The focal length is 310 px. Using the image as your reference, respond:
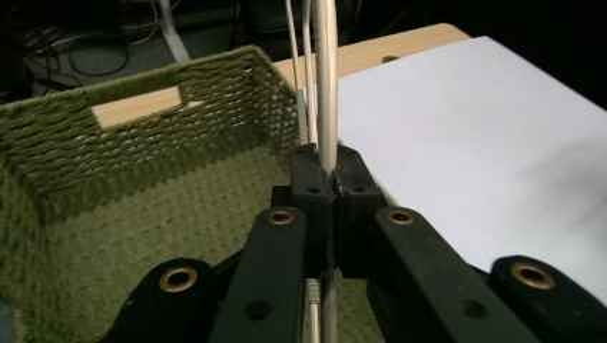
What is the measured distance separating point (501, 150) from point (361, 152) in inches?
8.64

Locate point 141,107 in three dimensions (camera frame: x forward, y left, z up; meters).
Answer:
(0.424, 0.222, 0.087)

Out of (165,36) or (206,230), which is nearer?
(206,230)

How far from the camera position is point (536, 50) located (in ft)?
3.071

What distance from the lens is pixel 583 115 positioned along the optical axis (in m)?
0.538

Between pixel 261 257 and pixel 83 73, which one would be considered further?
pixel 83 73

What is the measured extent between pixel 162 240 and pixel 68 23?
5.644 feet

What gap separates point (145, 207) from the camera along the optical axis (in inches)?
12.99

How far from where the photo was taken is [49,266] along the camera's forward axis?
0.902 feet

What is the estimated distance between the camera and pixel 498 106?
52.3 cm

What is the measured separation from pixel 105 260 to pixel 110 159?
10.8 cm

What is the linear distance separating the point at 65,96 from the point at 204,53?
1.429 m

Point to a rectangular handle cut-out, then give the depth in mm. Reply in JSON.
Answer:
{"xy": [135, 107], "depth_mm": 423}

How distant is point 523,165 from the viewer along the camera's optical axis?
0.445 meters

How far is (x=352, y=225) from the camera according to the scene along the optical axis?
8.6 centimetres

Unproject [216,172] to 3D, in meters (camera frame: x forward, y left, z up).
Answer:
(0.369, 0.101, -0.002)

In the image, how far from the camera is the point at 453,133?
468 millimetres

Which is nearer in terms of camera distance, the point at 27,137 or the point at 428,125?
the point at 27,137

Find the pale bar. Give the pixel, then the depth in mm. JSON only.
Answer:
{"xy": [327, 86], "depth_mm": 93}
